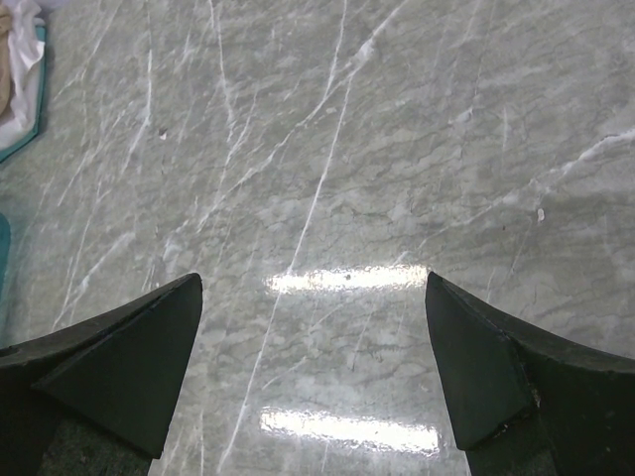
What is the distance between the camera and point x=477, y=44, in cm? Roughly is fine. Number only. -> 27
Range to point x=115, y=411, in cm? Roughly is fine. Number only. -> 9
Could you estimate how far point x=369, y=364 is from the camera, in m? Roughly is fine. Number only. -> 0.26
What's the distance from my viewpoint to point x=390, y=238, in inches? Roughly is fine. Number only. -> 11
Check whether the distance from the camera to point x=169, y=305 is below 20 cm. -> yep
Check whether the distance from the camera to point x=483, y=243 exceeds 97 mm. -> yep
